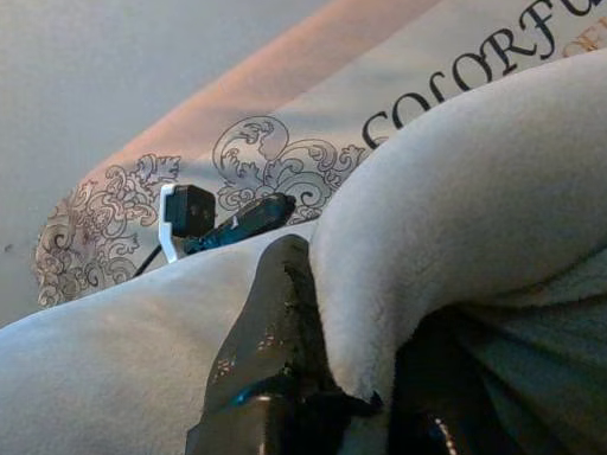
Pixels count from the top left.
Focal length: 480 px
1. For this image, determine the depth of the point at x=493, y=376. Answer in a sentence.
The point at x=493, y=376 appears at a camera distance of 78 mm.
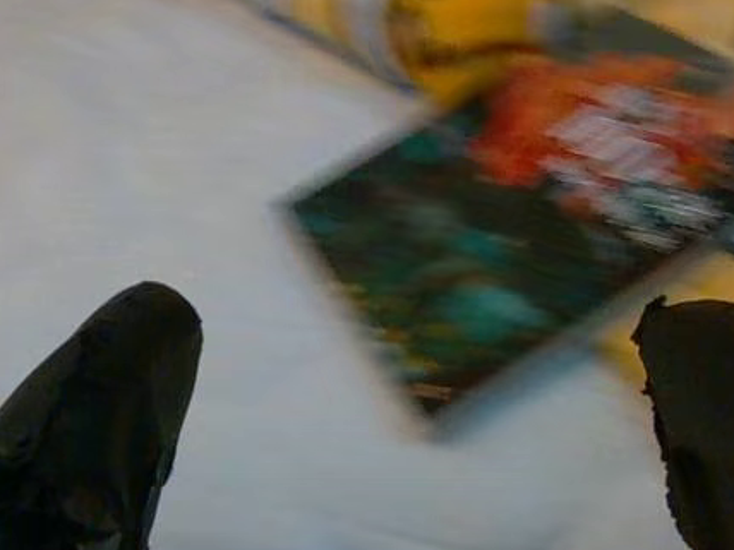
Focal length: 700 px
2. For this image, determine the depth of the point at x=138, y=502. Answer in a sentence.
The point at x=138, y=502 appears at a camera distance of 75 mm.
